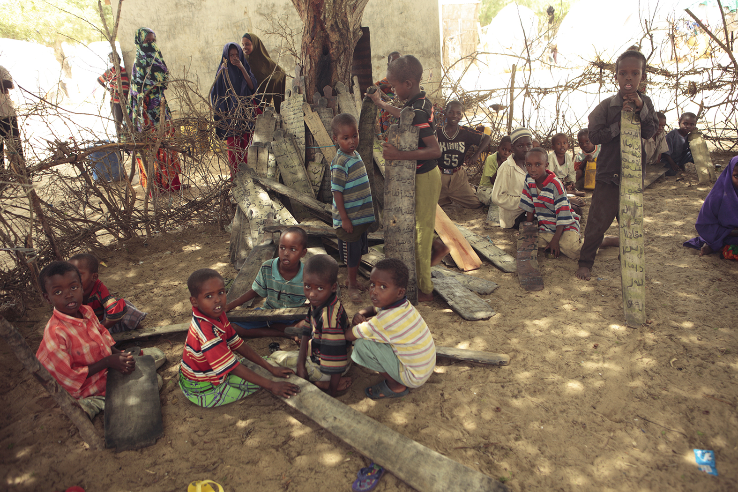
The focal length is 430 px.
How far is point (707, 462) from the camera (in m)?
2.062
